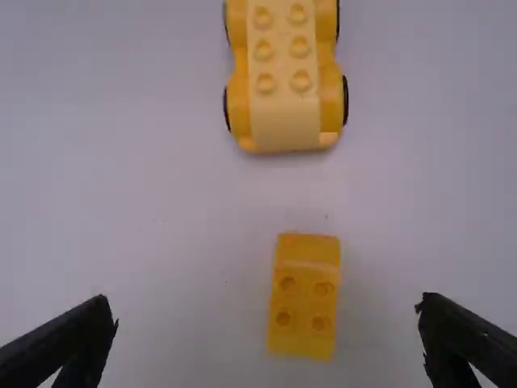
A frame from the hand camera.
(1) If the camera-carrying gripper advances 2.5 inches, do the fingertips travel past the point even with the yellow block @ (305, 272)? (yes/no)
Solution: yes
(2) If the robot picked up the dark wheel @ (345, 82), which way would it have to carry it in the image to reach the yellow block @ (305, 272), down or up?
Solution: down
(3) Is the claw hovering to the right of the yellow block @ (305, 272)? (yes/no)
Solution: no
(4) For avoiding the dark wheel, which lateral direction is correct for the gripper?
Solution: left
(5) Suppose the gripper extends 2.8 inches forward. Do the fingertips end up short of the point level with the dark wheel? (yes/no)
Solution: yes
